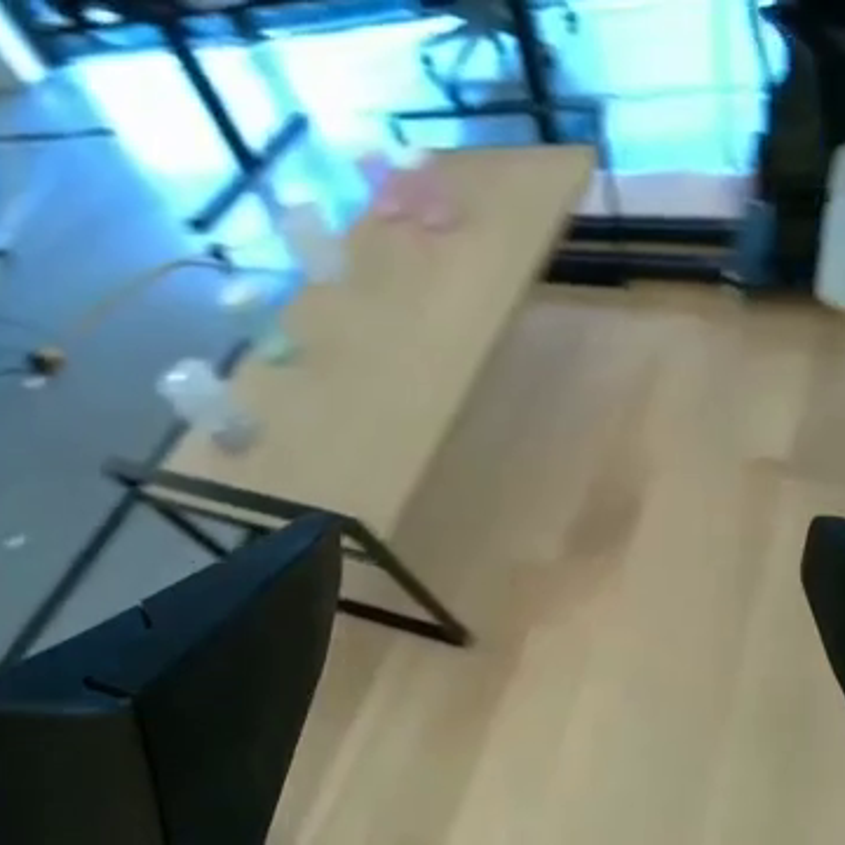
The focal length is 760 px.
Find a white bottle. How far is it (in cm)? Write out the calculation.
Pixel: (191, 386)
Edge pixels: (172, 366), (243, 448)
Apparent span = √((243 − 172)² + (448 − 366)²) = 108 px
Actual span ≈ 7.0 cm
Distance = focal length × actual span / apparent span = 760 × 7.0 / 108 = 49.3 cm
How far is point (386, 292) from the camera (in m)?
0.580
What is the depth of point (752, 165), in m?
0.609
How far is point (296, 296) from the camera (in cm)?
60.6
